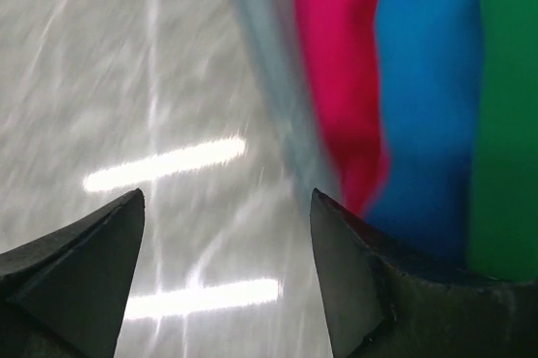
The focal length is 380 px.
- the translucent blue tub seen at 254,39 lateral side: Right.
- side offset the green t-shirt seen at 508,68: Right by 74 millimeters.
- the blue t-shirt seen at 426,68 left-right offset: Right by 63 millimeters.
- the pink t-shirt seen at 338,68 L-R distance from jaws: Right by 46 millimeters.
